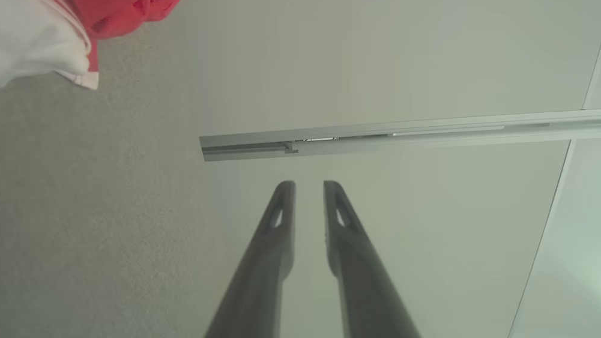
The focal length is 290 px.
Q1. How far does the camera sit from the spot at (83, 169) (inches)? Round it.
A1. 7

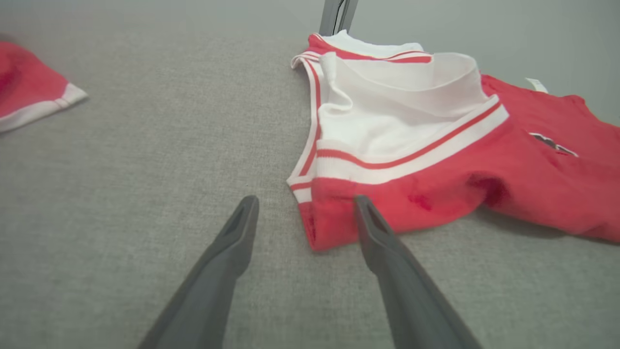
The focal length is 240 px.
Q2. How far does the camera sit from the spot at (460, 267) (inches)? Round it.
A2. 5

